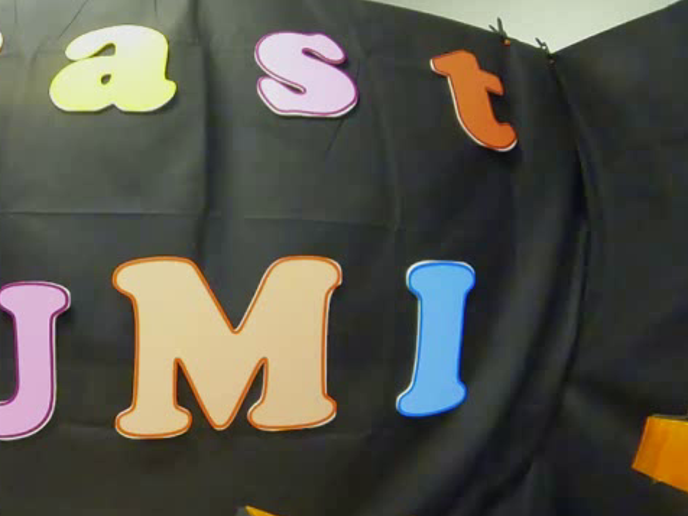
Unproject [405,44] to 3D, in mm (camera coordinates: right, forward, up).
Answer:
(185, 890, 495)

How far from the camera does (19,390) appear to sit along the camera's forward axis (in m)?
0.53

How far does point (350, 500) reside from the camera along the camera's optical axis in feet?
2.32

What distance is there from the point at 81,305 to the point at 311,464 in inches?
18.42

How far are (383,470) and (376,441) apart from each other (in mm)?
68

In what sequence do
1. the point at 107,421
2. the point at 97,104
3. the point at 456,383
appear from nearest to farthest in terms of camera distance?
the point at 107,421 → the point at 97,104 → the point at 456,383

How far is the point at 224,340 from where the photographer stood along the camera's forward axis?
0.66 m

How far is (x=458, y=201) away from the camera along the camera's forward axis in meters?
0.84

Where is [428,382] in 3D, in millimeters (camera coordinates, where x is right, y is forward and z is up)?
(158, 763, -224)

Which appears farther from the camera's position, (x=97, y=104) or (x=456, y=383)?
(x=456, y=383)

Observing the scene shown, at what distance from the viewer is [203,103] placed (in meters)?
0.72

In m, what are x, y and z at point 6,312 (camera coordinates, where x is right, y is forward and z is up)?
(-0.497, 0.549, -0.089)

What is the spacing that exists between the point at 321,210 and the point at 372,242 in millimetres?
100

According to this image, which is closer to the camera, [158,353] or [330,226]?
[158,353]

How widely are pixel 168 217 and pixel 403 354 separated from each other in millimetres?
456

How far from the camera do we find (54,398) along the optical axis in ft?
1.82

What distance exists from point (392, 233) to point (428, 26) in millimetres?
575

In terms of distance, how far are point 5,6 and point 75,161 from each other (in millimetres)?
485

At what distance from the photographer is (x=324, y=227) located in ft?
2.46

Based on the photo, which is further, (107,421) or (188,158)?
(188,158)

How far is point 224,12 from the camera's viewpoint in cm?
78.4

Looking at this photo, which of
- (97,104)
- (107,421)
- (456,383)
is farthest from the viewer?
(456,383)

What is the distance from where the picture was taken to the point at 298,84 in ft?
2.60
